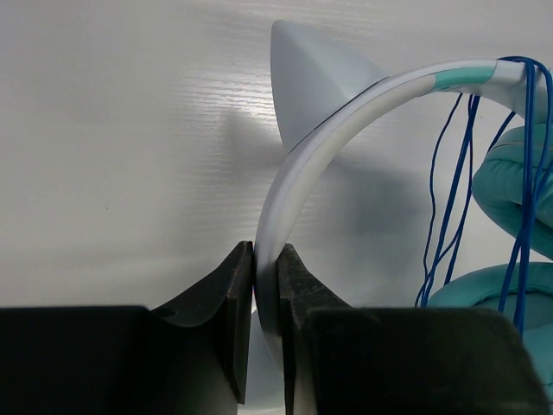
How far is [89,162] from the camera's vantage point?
0.181m

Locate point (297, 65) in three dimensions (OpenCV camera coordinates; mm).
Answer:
(7, -54, 124)

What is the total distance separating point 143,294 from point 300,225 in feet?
0.335

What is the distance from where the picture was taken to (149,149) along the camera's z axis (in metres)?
0.189

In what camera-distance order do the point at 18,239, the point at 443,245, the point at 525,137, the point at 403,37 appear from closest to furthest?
the point at 525,137
the point at 18,239
the point at 403,37
the point at 443,245

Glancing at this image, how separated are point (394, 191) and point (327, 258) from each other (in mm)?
68

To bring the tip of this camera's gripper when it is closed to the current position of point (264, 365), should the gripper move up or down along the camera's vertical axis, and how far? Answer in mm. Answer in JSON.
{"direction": "down", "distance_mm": 78}

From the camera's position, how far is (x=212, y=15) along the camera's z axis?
194mm

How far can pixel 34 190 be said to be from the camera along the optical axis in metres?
0.174

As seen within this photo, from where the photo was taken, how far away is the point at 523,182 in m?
0.129

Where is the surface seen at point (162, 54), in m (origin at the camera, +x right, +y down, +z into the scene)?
(-0.065, -0.089, 0.188)

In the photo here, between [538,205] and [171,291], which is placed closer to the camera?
[538,205]

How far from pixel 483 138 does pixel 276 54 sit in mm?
200

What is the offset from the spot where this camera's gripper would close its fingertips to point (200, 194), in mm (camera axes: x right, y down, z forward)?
(-41, -27, 49)

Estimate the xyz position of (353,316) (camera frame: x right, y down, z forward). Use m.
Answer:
(0.007, 0.010, 0.033)

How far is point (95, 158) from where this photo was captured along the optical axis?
18.2 centimetres

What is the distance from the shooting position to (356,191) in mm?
228

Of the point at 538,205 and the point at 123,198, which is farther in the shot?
the point at 123,198

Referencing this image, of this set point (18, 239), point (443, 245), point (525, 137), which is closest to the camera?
point (525, 137)

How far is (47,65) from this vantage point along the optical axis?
0.565 ft

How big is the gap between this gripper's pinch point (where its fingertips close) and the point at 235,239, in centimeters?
6.1

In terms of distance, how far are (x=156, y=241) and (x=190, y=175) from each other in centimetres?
4.2

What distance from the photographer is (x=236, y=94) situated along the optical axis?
201 millimetres

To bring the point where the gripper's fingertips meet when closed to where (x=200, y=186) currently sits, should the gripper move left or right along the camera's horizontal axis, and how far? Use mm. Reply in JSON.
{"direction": "left", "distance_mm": 40}

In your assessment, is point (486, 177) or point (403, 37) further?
point (403, 37)

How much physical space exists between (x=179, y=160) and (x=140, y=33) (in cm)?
7.2

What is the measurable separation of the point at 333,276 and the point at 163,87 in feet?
0.513
